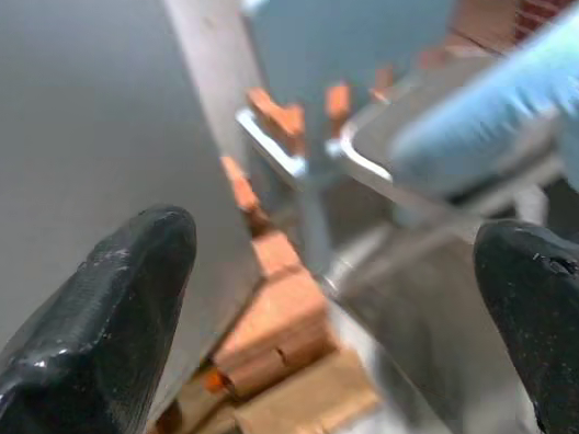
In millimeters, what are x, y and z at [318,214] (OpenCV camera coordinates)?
(55, -5, 841)

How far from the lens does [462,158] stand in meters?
0.384

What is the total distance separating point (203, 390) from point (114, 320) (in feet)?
2.843

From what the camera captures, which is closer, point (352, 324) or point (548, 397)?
point (548, 397)

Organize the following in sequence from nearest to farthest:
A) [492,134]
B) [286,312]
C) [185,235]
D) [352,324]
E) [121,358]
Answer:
[121,358], [185,235], [492,134], [286,312], [352,324]

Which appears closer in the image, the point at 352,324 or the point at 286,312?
the point at 286,312

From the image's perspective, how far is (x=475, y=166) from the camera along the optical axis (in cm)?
38.3

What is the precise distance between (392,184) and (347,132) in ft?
0.491

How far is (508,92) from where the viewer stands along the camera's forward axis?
0.326m

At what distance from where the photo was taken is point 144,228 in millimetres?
83

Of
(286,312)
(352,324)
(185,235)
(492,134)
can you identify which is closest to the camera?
(185,235)

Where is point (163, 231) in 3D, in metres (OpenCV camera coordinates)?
(-0.024, 0.003, 0.086)

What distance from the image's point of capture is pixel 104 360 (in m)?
0.063

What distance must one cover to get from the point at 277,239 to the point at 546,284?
2.517ft

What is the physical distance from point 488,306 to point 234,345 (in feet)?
2.220

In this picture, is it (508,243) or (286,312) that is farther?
(286,312)

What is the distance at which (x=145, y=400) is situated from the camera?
7.6cm

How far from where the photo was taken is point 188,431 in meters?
0.809

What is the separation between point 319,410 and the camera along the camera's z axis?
0.783 m

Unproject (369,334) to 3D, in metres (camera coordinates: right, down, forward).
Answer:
(0.159, 0.235, 0.879)

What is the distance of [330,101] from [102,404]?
66.6 cm

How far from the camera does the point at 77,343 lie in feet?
0.197

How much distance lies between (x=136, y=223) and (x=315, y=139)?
65.6 cm
